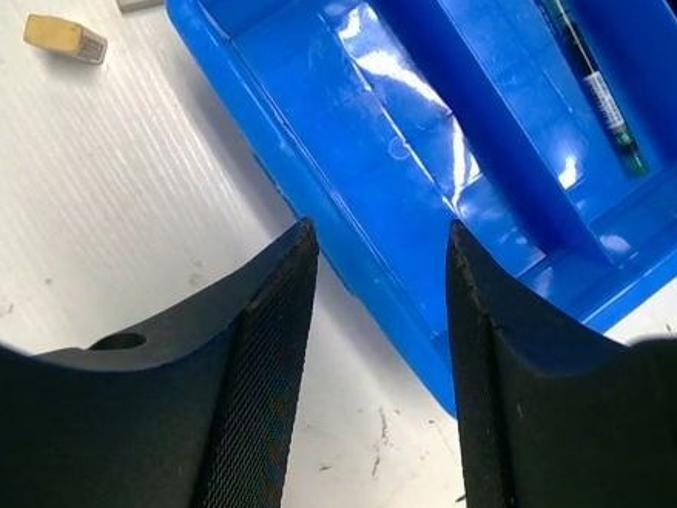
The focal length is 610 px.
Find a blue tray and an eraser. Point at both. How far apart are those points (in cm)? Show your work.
Blue tray: pixel (366, 30), depth ~ 29.8 cm
Eraser: pixel (47, 33), depth ~ 25.1 cm
Gap across the image ~ 13.2 cm
Depth gap = 29.8 - 25.1 = 4.7 cm
Distance = sqrt(gap across the image**2 + depth gap**2) = sqrt(13.2**2 + 4.7**2) = 14.0 cm
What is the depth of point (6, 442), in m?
0.039
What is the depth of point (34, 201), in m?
0.281
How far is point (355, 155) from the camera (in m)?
0.298
